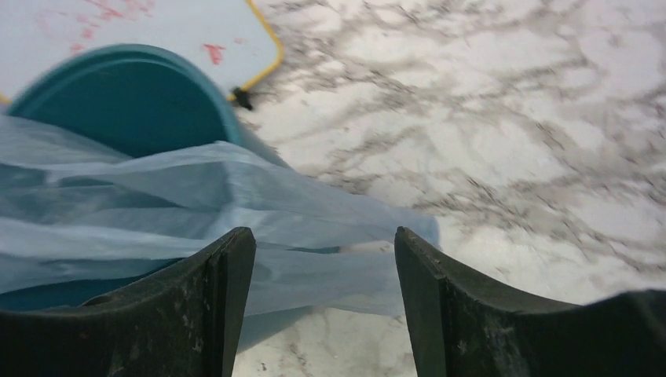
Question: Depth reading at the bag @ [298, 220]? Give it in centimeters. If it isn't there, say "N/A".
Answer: The z-distance from the camera to the bag @ [298, 220] is 19 cm.

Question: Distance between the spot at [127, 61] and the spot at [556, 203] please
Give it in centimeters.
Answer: In the real scene, the spot at [127, 61] and the spot at [556, 203] are separated by 43 cm, point to point.

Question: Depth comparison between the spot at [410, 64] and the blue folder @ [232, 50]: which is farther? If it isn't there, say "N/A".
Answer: N/A

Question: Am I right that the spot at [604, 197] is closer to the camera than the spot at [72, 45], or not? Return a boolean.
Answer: True

